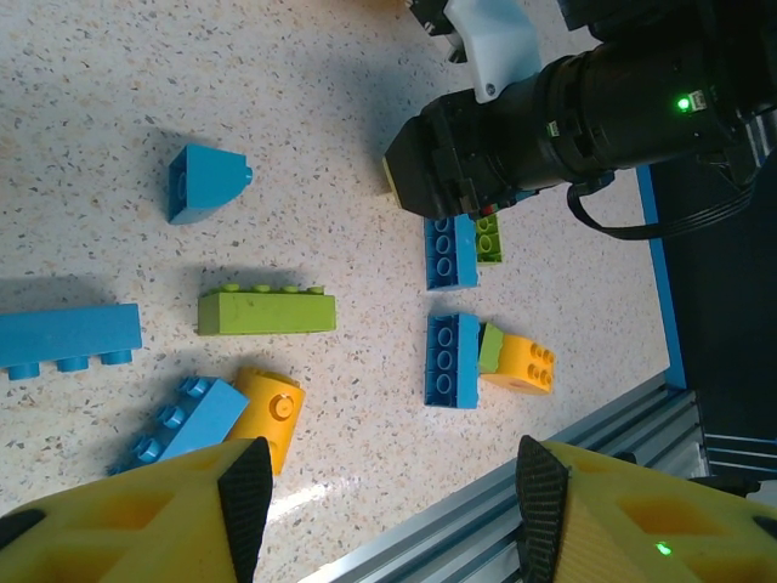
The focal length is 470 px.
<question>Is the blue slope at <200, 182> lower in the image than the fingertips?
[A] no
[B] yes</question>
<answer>[A]</answer>
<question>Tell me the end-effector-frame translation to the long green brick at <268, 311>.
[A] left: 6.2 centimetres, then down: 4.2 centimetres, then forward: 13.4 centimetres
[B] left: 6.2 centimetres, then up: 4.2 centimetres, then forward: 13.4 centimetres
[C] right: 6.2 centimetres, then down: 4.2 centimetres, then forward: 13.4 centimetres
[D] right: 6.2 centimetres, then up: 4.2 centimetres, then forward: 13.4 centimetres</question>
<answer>[A]</answer>
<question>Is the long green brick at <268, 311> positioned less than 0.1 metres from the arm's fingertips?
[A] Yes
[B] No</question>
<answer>[B]</answer>
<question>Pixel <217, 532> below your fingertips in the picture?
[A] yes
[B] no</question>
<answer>[A]</answer>
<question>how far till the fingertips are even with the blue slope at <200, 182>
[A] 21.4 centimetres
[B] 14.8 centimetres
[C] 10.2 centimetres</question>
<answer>[B]</answer>
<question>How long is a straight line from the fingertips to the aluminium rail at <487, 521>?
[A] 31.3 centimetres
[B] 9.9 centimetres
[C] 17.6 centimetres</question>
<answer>[A]</answer>
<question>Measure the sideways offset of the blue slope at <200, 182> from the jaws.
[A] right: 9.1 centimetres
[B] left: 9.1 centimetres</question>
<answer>[B]</answer>
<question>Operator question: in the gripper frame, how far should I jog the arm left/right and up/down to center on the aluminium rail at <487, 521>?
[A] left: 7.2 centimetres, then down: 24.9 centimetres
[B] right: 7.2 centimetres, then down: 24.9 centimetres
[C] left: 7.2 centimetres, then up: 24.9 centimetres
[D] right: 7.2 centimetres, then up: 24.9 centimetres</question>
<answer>[B]</answer>
